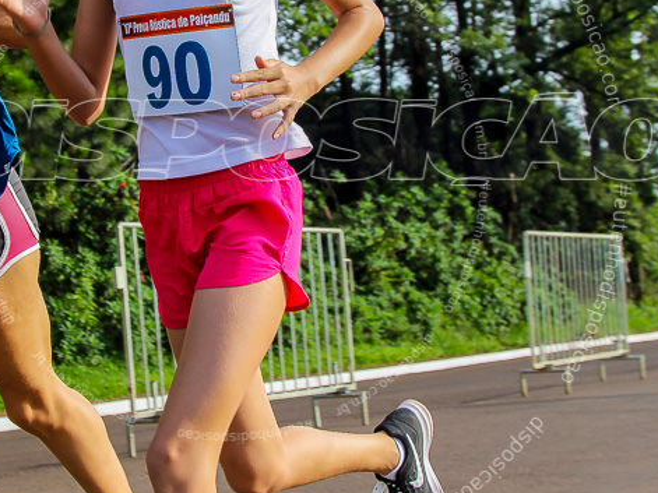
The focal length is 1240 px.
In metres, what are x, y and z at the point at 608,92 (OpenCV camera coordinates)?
(6.21, -3.44, 28.06)

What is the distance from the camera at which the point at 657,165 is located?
3001 centimetres

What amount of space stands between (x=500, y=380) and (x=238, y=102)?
1115cm

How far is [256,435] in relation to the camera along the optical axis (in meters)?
3.06

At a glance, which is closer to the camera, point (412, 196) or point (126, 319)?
point (126, 319)

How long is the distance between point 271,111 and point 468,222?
21813 mm

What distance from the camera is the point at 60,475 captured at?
22.9ft

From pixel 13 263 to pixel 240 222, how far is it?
65 cm

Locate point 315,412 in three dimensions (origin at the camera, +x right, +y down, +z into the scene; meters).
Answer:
(-0.10, 1.18, 8.87)

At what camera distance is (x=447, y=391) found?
40.6ft

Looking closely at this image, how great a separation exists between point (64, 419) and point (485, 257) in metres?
20.2

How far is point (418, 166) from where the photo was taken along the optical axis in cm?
2528

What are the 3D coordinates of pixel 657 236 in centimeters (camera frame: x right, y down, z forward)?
(747, -25, 2903)

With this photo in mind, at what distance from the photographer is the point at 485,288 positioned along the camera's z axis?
20678mm

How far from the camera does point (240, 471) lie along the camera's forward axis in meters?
3.07

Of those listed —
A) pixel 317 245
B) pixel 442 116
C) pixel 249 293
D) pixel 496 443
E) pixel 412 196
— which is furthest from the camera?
pixel 442 116

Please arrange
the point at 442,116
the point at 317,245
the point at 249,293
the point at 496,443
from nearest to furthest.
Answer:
the point at 249,293 → the point at 496,443 → the point at 317,245 → the point at 442,116

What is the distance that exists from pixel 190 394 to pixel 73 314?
12.3m

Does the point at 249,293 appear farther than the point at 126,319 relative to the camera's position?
No

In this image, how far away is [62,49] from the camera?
2949mm

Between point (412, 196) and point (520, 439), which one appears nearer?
point (520, 439)

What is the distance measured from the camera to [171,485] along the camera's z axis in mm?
2581

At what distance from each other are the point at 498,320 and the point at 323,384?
10.1 m
